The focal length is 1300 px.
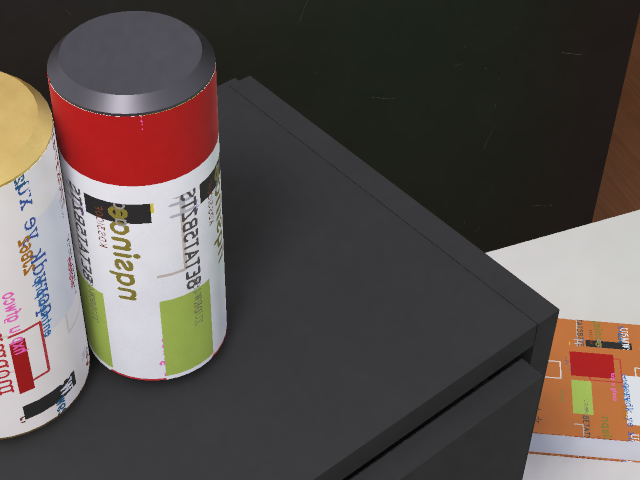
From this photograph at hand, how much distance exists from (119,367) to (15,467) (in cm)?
5.2

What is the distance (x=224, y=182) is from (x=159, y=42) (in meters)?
0.159

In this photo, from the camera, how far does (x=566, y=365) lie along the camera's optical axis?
1.055m

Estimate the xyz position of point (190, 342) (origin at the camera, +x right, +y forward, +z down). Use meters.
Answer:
(-0.047, 0.471, 0.037)

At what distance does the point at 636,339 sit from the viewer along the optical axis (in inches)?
42.42

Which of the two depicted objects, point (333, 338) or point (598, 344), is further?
point (598, 344)

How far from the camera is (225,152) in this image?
0.581 metres

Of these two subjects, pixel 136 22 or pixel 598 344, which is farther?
pixel 598 344

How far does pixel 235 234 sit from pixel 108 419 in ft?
0.350

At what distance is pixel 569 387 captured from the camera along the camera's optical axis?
103.9 cm

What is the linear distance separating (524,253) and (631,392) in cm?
19.6

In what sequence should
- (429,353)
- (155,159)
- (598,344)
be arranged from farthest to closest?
(598,344)
(429,353)
(155,159)

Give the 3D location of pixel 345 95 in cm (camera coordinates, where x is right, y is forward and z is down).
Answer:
(2.8, 140.9, -15.7)

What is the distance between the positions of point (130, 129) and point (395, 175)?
1.137 metres

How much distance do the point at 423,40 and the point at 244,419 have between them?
3.209 ft

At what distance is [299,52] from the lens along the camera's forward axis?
1.345 metres

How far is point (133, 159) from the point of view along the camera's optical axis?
0.405 m

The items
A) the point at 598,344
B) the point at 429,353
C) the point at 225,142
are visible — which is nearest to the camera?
the point at 429,353

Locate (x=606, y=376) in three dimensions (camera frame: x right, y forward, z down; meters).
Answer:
(0.231, 1.048, 0.110)

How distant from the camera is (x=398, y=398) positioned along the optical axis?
482 mm

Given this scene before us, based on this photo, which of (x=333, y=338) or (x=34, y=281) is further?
(x=333, y=338)

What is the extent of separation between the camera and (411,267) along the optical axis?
1.744 feet

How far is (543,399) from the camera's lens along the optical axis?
3.377 ft
